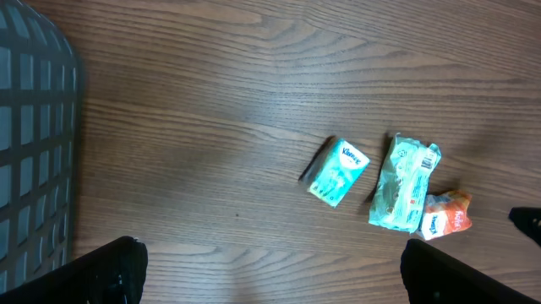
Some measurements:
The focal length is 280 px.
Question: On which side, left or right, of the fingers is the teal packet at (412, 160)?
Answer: right

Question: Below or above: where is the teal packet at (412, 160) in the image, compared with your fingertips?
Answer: above

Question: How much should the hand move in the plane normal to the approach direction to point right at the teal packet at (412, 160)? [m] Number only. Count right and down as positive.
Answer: (0.176, 0.087)

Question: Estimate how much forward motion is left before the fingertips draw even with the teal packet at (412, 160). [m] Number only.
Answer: 0.233

